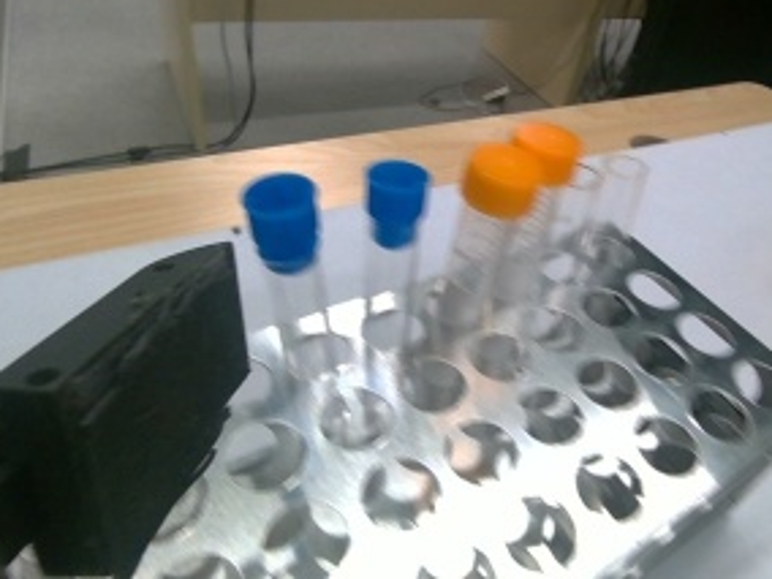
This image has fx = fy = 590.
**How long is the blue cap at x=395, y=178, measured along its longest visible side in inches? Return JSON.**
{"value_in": 0.9}

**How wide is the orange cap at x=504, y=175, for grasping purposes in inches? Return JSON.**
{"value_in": 0.8}

